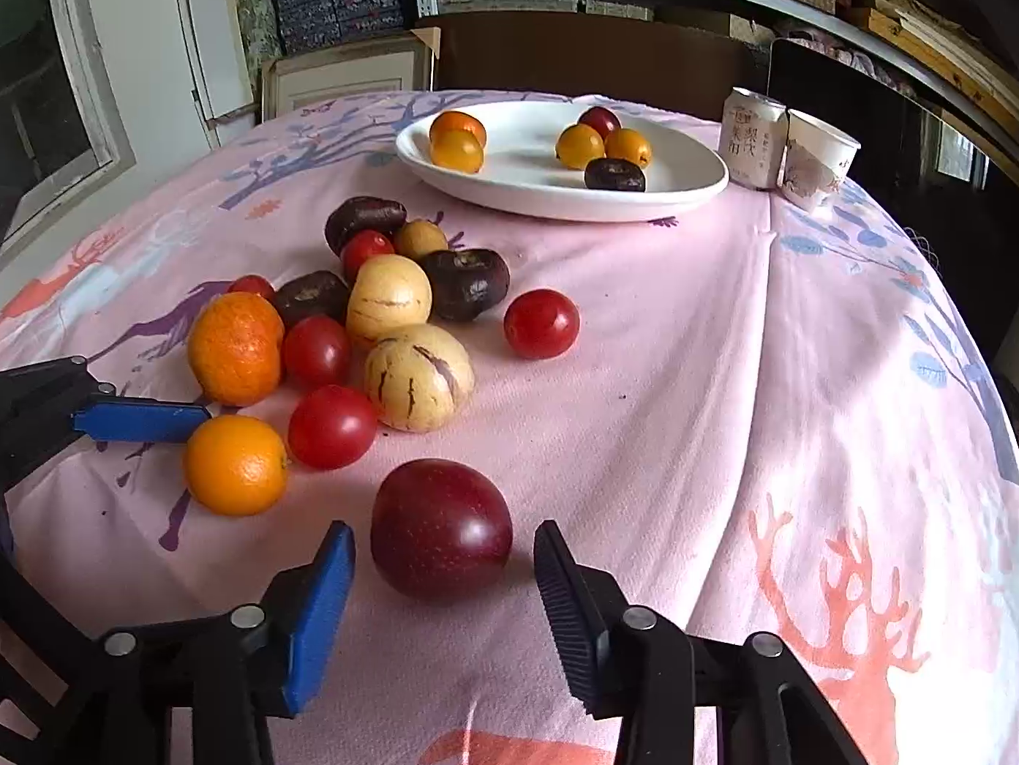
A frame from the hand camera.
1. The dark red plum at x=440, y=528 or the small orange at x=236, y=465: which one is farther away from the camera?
The small orange.
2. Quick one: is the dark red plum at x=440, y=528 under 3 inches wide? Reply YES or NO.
YES.
